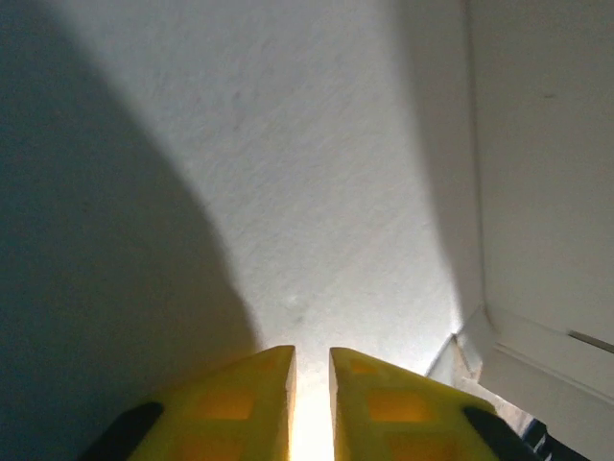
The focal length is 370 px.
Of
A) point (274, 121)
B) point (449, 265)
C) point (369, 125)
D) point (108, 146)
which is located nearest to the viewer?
point (108, 146)

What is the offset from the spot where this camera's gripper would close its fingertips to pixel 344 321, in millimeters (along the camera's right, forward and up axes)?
(11, 30, 4)

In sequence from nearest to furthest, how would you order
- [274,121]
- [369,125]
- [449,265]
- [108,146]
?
[108,146] < [274,121] < [369,125] < [449,265]

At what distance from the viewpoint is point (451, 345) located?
0.19m

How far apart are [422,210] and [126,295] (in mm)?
102

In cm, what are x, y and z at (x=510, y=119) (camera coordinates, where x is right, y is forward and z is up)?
(7.3, 13.2, 3.9)

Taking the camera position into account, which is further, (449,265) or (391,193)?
(449,265)

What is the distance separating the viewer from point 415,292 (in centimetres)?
14.9

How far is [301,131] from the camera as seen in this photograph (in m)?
0.09

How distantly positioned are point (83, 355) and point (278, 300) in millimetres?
47

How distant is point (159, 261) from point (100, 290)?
0.039ft

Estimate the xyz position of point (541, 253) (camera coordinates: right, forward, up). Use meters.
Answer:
(0.098, 0.154, -0.010)

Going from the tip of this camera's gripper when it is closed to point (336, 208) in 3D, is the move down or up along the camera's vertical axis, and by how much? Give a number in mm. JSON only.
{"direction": "up", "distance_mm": 40}

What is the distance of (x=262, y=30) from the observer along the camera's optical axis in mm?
78

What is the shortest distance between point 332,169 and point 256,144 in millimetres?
25

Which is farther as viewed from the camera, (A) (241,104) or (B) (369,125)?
(B) (369,125)

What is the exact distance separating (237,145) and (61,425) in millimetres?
66

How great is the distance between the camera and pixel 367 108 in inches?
4.11

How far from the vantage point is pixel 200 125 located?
0.246 feet

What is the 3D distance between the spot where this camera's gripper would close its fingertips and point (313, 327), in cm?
2.1

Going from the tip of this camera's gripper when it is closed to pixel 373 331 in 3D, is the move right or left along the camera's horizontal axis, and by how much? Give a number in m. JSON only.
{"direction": "right", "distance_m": 0.023}

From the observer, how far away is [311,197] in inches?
3.90

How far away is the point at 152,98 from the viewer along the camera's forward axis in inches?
2.67

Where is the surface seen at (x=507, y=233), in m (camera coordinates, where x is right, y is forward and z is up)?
(0.087, 0.161, -0.002)

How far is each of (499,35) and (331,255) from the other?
0.295 ft

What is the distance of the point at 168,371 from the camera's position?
8.5 centimetres
